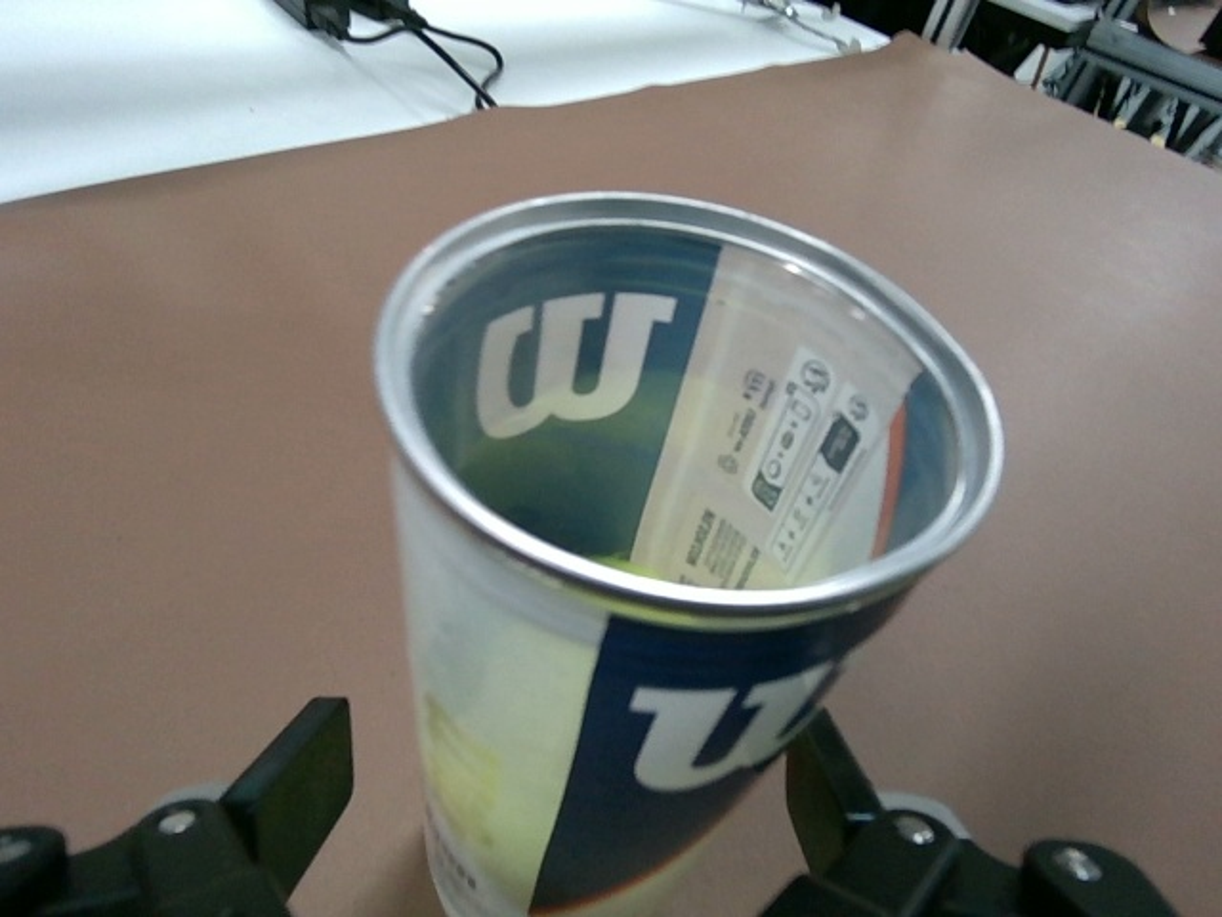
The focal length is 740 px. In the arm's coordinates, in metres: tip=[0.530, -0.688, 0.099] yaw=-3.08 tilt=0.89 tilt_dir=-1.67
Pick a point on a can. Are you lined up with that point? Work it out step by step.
Can: at (694, 444)
Spot straight below the gripper: (530, 876)
Offset right in the image ≈ 0.018 m
Offset up in the image ≈ 0.044 m
Image right, in the arm's axes = (cos(yaw), sin(yaw)) = (cos(-3.08), sin(-3.08)) = (-0.998, -0.062)
Image up, in the arm's axes = (-sin(yaw), cos(yaw)) = (0.062, -0.998)
Move = offset right × image right + offset up × image up = 0.018 × (-0.998, -0.062) + 0.044 × (0.062, -0.998) = (-0.015, -0.045) m
Target = tip + move = (0.530, -0.688) + (-0.015, -0.045) = (0.515, -0.733) m
Distance to move = √((-0.015)² + (-0.045)²) = 0.047 m
Lined up (within 0.02 m)? 0.047 ≥ 0.02, so no
